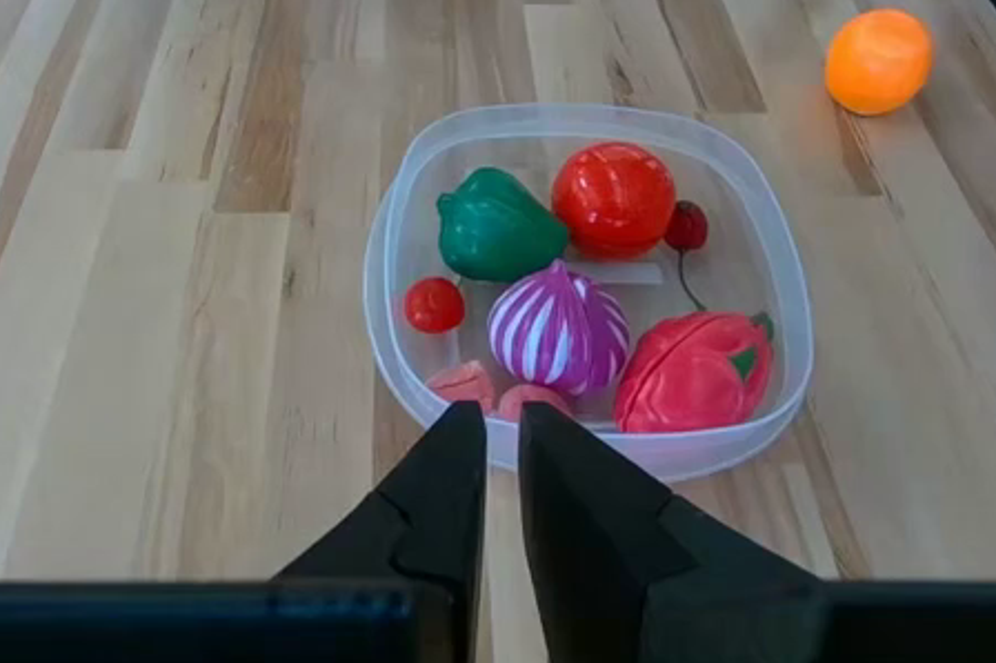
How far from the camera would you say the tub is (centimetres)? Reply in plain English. The distance between the lens and the tub is 33.9 cm.
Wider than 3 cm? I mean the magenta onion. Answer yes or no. Yes.
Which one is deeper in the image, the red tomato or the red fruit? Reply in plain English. As for the red fruit and the red tomato, the farther away is the red tomato.
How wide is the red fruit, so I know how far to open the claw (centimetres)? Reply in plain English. Edge to edge, the red fruit spans 5.4 cm.
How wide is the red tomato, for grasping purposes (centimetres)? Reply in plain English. The true width of the red tomato is 5.5 cm.
